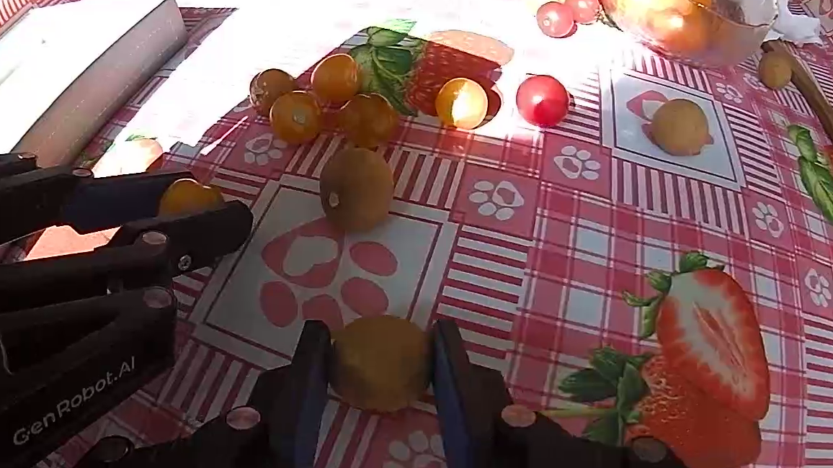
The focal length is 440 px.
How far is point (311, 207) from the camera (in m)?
0.162
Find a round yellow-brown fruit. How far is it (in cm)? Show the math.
Location: (382, 363)
Opposite edges: (334, 363), (429, 363)
Apparent span = 429 - 334 = 95 px
Real span: about 2.4 cm
Distance = focal length * real span / apparent span = 440 * 2.4 / 95 = 11.1 cm
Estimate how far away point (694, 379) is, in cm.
10.9
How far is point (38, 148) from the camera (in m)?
0.167
